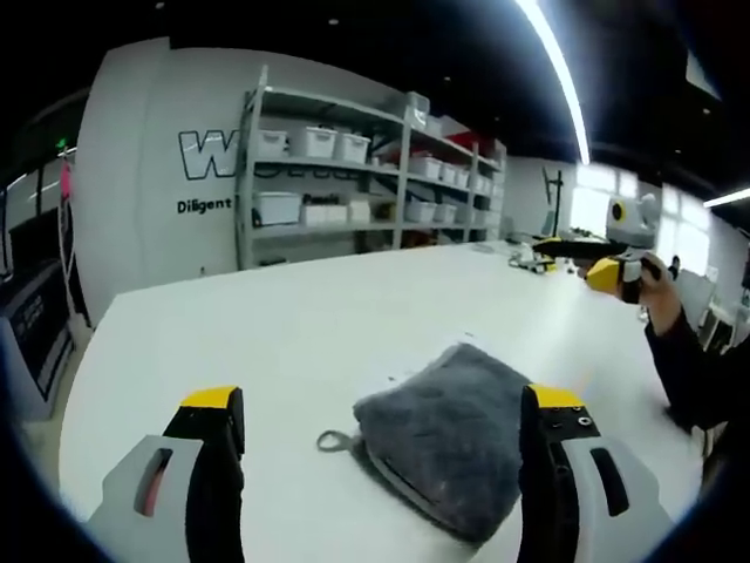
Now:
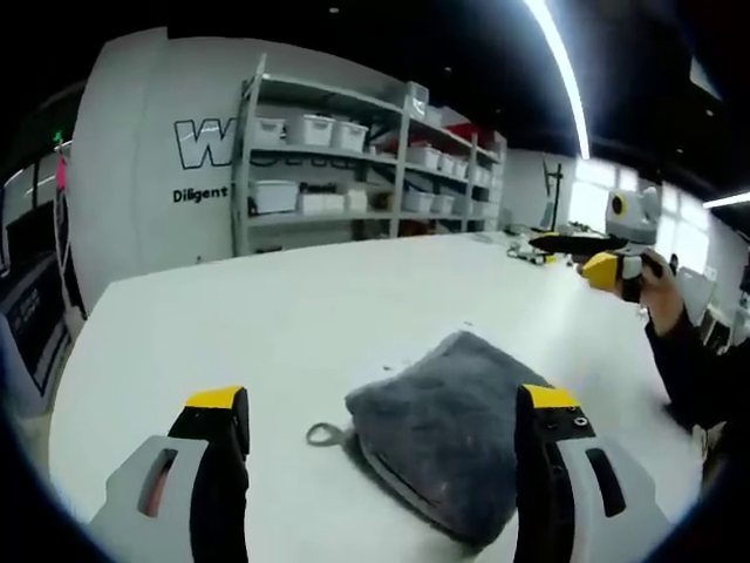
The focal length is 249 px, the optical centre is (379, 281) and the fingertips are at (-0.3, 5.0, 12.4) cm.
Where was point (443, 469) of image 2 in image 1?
[442, 470]
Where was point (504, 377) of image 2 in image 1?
[501, 386]
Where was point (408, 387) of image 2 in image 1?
[410, 396]
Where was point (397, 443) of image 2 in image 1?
[401, 449]
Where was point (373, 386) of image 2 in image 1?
[377, 396]
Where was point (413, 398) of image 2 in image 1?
[415, 406]
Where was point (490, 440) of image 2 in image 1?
[487, 446]
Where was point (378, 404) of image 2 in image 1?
[383, 412]
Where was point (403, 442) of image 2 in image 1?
[406, 448]
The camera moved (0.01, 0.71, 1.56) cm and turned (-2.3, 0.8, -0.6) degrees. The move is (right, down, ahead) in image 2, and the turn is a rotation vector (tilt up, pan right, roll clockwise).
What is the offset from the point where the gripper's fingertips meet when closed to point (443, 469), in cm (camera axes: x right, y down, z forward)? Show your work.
In image 1: (442, 470)
Lens distortion: too large to triangulate
Depth by eye ~ 13.1 cm
Right of the camera ~ 4.4 cm
Down from the camera ~ 12.9 cm
From the fingertips = (right, down, depth) - fingertips = (4.4, 12.9, 13.1) - (-0.3, 5.0, 12.4) = (4.7, 7.9, 0.7) cm
Is that point where the fingertips would close? no
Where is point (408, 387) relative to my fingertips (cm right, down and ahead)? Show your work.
In image 1: (410, 396)
Lens distortion: small
Corrected for the turn = (410, 396) rotated by (2.3, -0.8, 0.6) degrees = (405, 384)
Shift in x = 405 - 408 = -3 px, too small to triangulate
Depth by eye ~ 20.0 cm
Right of the camera ~ 2.5 cm
Down from the camera ~ 9.1 cm
From the fingertips = (right, down, depth) - fingertips = (2.5, 9.1, 20.0) - (-0.3, 5.0, 12.4) = (2.8, 4.1, 7.6) cm
Is that point where the fingertips would close? no
